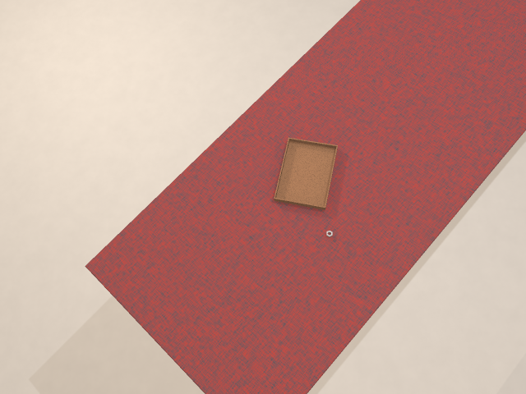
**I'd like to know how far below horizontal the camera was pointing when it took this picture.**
67 degrees

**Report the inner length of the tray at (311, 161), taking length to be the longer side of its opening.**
16.1 cm

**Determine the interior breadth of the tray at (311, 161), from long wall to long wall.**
11.8 cm

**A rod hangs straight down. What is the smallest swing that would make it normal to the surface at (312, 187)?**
0 degrees

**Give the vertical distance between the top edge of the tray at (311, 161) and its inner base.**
1.3 cm

